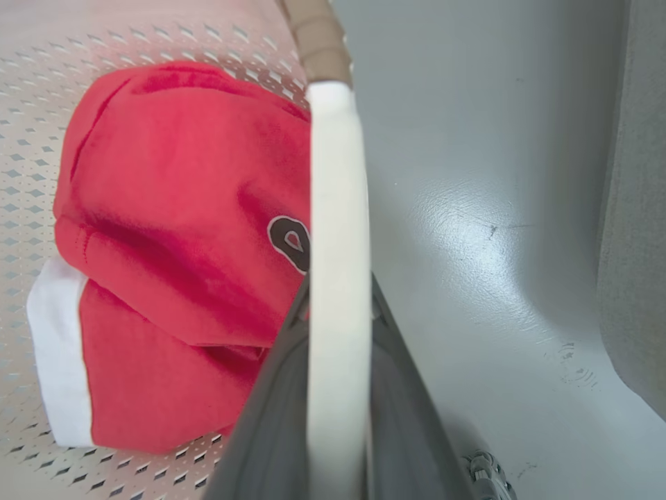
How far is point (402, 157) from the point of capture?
333 mm

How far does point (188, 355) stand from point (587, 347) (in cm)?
36.3

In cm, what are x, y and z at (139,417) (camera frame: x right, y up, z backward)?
(-9.9, -8.5, -16.7)

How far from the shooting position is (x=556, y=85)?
0.289m

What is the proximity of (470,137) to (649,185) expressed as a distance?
0.140 metres

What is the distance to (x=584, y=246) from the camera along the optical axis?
32.4cm

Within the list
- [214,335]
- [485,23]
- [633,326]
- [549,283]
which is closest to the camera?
[214,335]

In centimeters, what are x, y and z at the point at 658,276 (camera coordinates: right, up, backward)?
(17.9, -1.5, -18.4)

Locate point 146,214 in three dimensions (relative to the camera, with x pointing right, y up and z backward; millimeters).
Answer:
(-89, 17, -158)

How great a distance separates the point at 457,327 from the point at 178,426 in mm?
279

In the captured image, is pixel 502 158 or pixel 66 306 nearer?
pixel 66 306

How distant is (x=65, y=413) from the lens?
0.170m

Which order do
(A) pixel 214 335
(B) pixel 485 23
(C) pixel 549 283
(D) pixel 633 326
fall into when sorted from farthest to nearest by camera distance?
(C) pixel 549 283, (B) pixel 485 23, (D) pixel 633 326, (A) pixel 214 335

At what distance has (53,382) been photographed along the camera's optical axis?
0.166 metres

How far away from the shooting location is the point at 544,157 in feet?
0.984

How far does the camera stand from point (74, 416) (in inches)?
6.71

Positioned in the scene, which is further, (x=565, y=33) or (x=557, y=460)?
(x=557, y=460)

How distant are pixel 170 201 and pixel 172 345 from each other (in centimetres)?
6.8

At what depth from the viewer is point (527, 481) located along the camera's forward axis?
0.344 m

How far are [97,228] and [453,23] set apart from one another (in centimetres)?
30.4

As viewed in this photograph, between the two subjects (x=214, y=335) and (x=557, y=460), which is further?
(x=557, y=460)

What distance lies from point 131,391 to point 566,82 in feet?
1.285

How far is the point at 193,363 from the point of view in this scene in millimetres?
159
